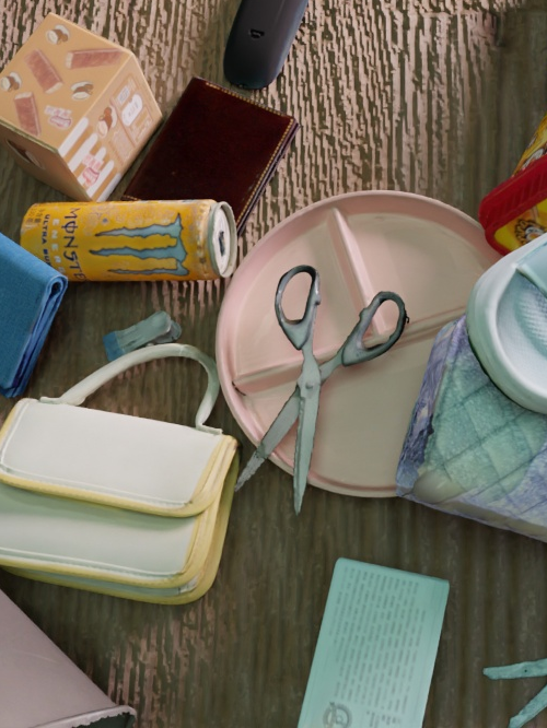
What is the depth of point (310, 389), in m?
0.69
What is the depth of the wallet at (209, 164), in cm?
77.6
